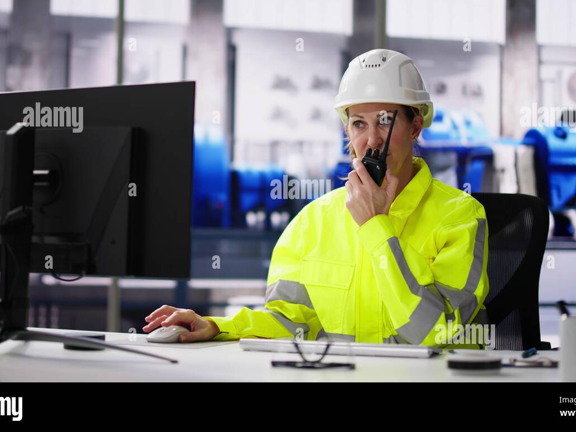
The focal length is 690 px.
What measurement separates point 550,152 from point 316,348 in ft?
10.5

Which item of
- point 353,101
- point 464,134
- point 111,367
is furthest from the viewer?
point 464,134

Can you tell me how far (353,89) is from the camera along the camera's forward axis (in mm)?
1988

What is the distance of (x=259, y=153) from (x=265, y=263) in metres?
0.69

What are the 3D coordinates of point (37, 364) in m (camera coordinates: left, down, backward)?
(0.50, 0.30, -1.38)

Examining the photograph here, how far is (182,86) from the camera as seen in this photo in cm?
151

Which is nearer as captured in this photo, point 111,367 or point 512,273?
point 111,367

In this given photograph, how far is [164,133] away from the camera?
152 cm

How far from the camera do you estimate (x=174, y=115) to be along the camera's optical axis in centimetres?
151

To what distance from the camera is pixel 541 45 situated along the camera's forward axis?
4.23 meters

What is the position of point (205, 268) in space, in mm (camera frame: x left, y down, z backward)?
(518, 333, -4315)

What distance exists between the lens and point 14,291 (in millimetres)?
1517

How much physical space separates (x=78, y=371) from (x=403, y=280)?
0.80 m

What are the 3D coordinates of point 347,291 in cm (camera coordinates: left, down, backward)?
(-17, 21, -193)

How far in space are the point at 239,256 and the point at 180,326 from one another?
258cm

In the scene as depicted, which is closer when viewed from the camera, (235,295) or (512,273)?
(512,273)

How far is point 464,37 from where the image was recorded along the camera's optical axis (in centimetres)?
426

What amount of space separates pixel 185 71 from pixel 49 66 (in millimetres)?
865

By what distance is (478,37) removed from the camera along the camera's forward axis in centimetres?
424

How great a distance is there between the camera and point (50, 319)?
434cm

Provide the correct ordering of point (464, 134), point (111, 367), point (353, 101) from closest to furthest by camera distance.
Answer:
point (111, 367), point (353, 101), point (464, 134)

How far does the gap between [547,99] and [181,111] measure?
325cm

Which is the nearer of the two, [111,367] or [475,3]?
[111,367]
